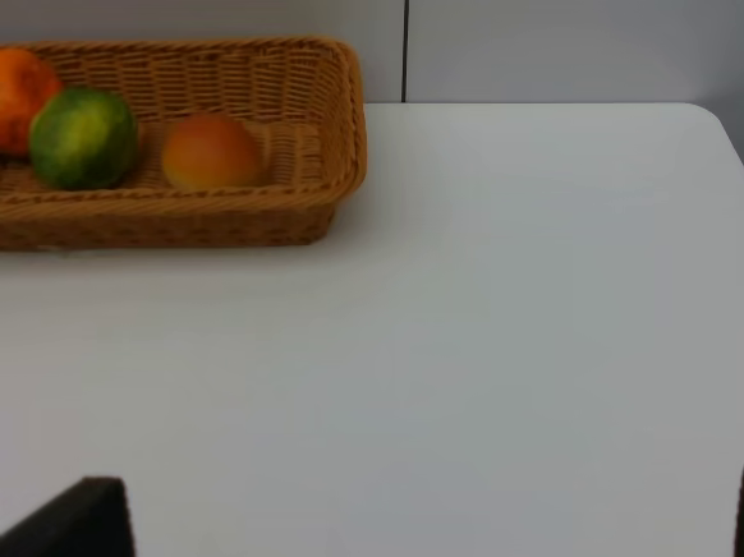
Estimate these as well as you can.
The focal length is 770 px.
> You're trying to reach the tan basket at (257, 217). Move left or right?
left
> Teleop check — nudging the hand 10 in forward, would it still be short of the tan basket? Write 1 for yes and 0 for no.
1
